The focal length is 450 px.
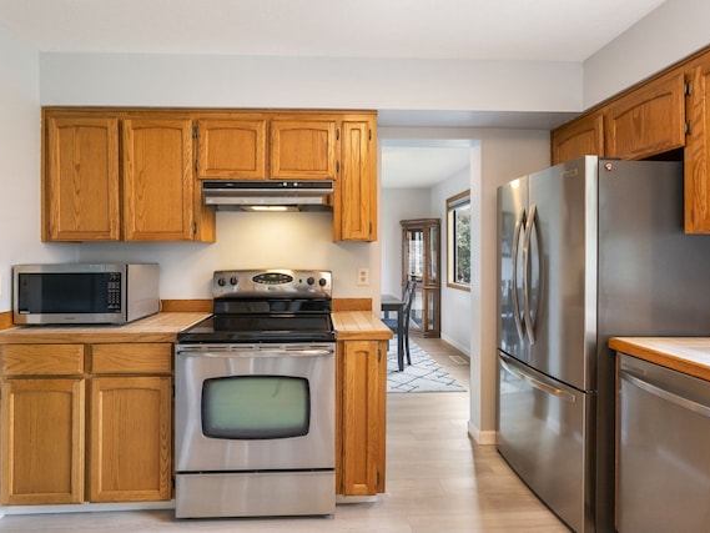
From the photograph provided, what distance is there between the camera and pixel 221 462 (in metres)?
2.14

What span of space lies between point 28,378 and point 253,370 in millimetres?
1102

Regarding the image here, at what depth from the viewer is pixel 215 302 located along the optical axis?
110 inches

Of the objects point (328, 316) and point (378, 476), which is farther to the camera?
point (328, 316)

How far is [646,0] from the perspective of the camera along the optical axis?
2090 mm

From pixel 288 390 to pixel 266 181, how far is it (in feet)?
3.88

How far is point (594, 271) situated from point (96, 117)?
2.75 m

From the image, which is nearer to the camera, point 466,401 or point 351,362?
point 351,362

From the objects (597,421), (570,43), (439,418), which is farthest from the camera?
(439,418)

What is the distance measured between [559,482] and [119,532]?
2.11 meters

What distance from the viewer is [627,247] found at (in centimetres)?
206

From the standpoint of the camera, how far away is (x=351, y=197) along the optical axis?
2624 mm

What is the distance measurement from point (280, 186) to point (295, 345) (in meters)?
0.92

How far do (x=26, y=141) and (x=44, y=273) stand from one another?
0.74 meters

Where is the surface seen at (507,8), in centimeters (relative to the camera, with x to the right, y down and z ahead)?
(71, -121, 213)

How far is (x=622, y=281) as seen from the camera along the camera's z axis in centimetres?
207

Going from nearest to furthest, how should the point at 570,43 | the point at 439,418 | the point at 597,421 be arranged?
the point at 597,421 < the point at 570,43 < the point at 439,418

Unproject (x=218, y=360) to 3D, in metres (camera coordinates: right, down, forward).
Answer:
(-0.65, 0.45, 2.12)

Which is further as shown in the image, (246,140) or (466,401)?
(466,401)

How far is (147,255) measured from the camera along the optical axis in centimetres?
285

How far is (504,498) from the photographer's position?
2.41 meters

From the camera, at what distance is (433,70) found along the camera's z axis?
264cm

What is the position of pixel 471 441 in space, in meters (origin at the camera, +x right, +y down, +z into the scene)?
(0.80, 1.21, 3.13)
